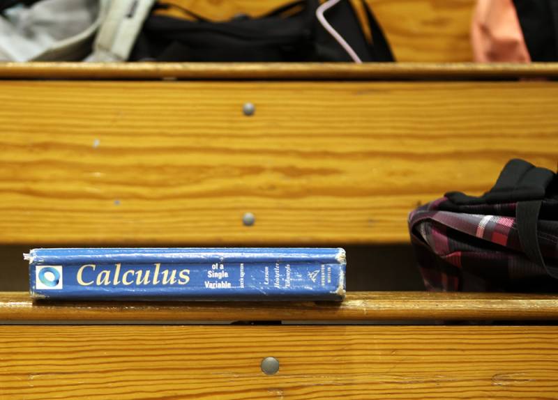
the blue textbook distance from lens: 32.1 in
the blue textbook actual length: 10.2 in
